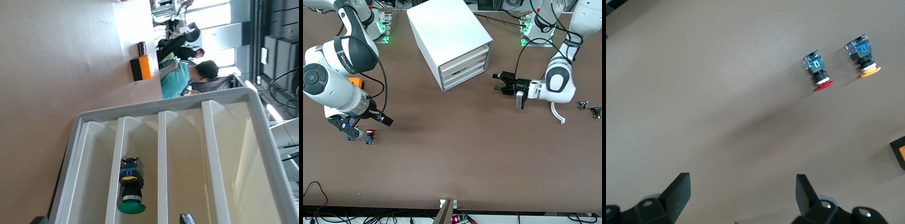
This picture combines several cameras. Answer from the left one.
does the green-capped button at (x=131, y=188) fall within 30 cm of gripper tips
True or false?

True

